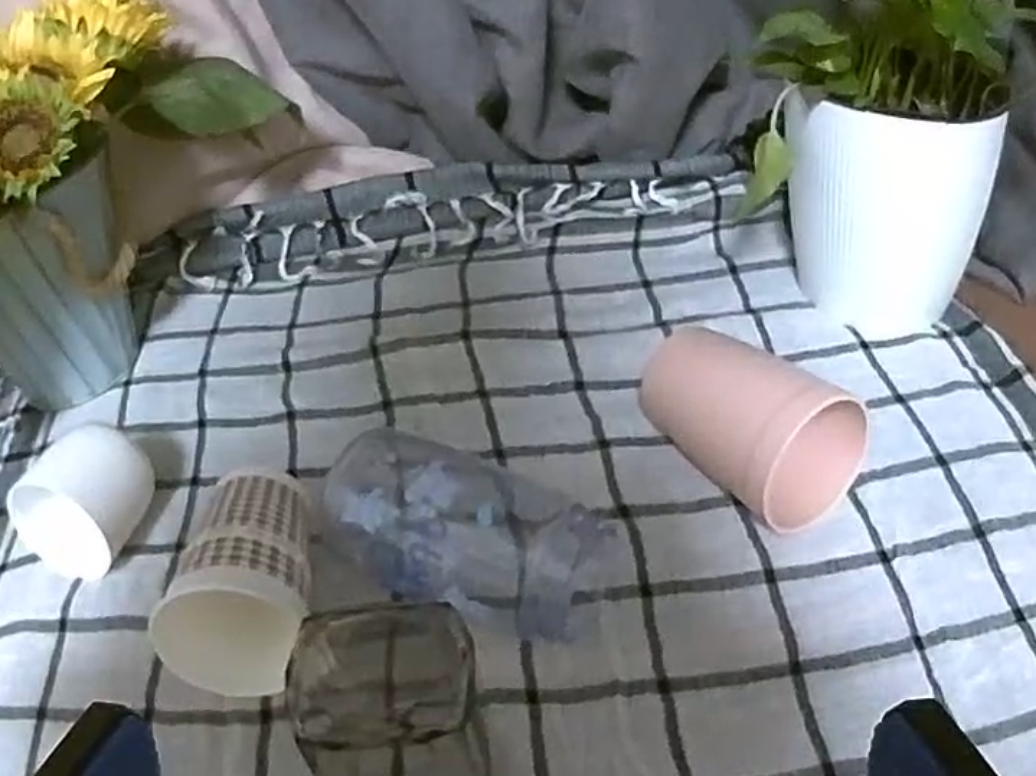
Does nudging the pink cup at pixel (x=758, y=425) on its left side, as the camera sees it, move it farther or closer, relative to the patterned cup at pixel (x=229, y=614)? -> Farther
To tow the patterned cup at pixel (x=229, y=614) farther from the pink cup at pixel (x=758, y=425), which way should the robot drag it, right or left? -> Left
